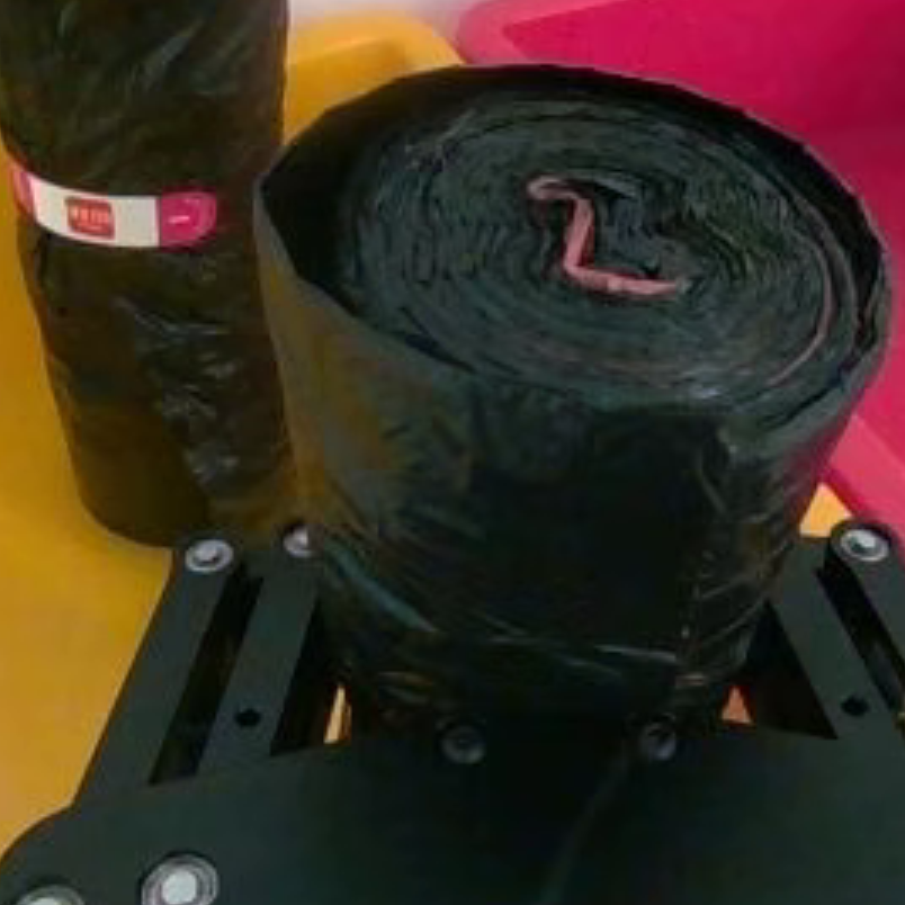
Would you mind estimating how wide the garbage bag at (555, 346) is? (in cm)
4.6

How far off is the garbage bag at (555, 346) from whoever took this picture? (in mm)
103

